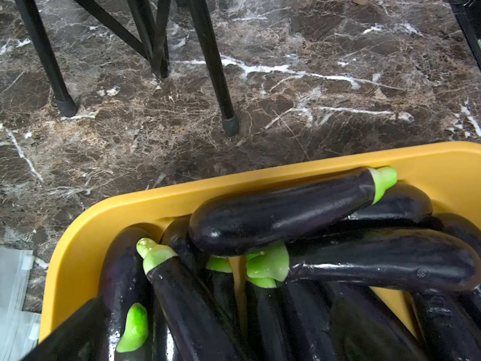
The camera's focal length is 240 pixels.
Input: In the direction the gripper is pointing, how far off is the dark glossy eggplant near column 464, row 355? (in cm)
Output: 3.1 cm
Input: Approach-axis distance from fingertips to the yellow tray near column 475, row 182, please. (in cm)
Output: 10.7 cm
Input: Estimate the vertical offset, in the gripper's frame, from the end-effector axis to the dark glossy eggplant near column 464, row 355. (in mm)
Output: down by 87 mm
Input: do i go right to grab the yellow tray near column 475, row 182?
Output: yes
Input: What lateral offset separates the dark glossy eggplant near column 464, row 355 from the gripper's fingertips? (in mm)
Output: right by 171 mm
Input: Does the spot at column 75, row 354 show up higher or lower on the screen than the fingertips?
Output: lower
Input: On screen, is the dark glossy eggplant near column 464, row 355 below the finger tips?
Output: yes
